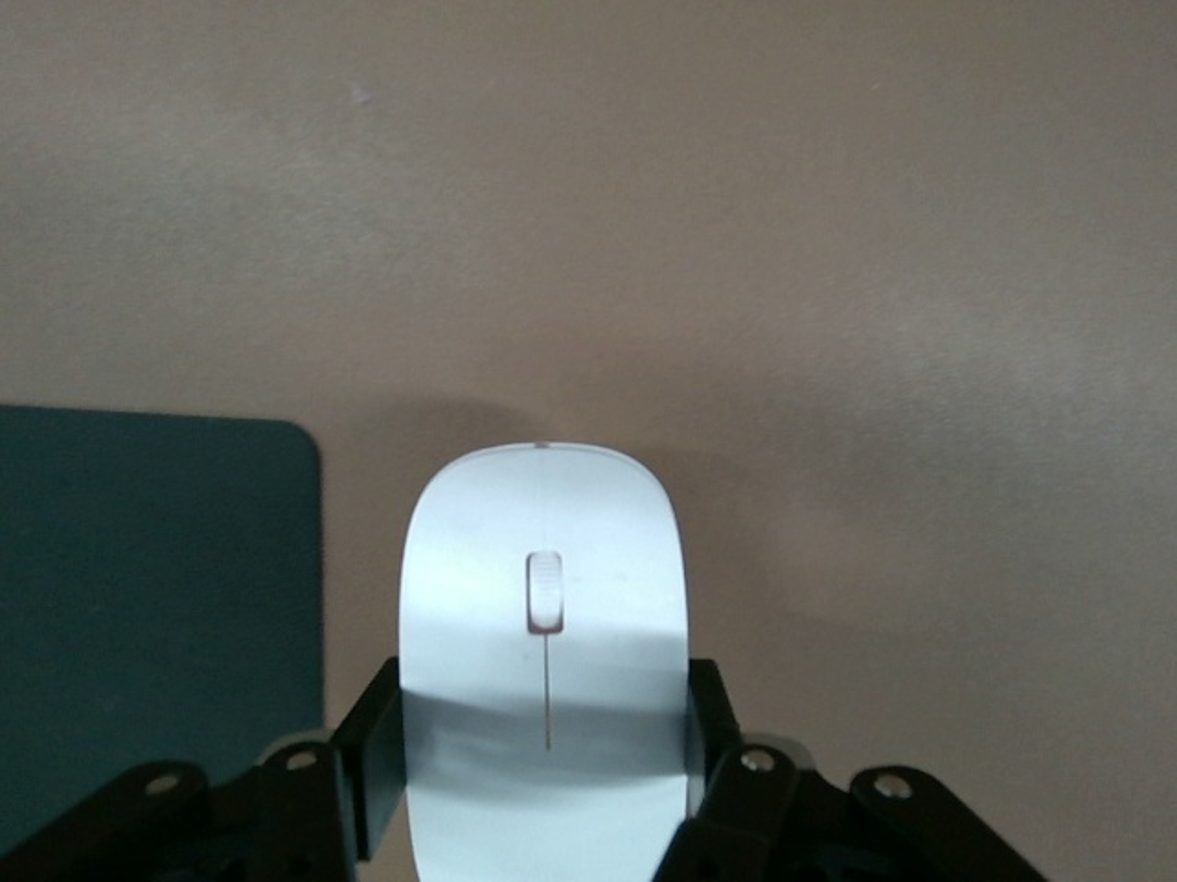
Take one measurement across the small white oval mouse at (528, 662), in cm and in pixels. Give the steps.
Real size ≈ 5.5 cm
Endpoints: (401, 662), (686, 662)
Apparent size = 686 - 401 = 285 px
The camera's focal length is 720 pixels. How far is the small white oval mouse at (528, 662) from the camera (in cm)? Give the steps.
Distance from the camera = focal length × real size / apparent size = 720 × 5.5 / 285 = 13.9 cm
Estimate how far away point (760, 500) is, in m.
0.20
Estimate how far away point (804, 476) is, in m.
0.20
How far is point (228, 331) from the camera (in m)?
0.19
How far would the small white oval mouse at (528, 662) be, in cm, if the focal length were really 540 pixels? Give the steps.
Distance from the camera = focal length × real size / apparent size = 540 × 5.5 / 285 = 10.4 cm
